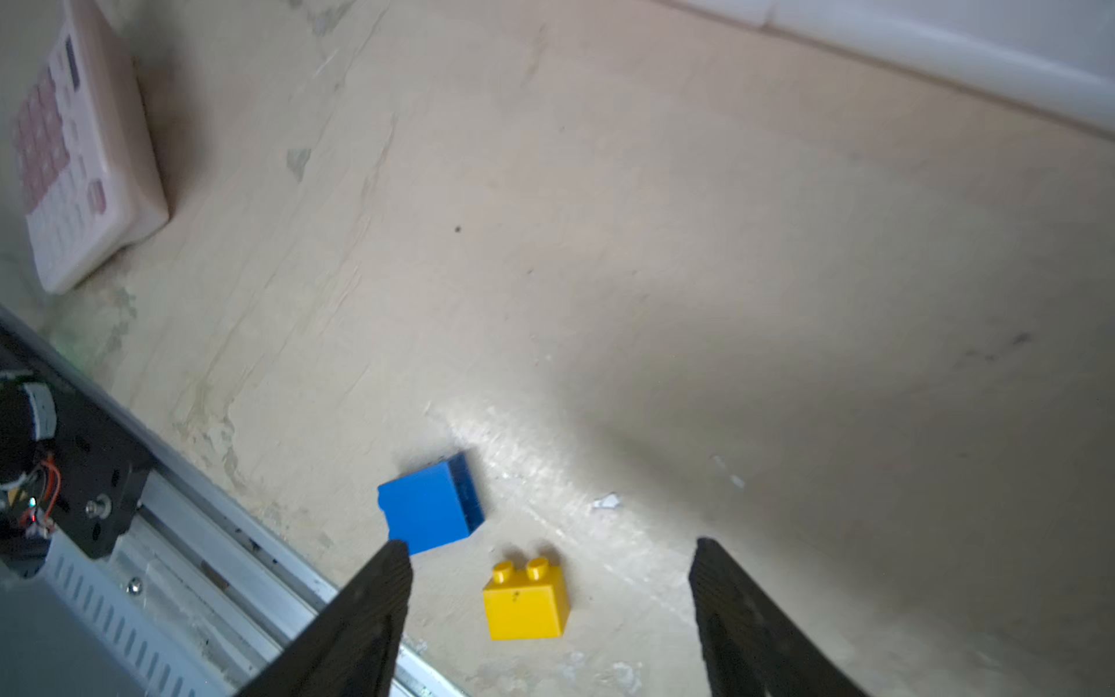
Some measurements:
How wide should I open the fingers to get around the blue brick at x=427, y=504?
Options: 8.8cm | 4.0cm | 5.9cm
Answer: 4.0cm
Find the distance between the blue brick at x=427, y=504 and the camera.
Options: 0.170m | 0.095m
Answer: 0.170m
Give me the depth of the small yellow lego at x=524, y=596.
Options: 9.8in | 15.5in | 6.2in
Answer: 6.2in
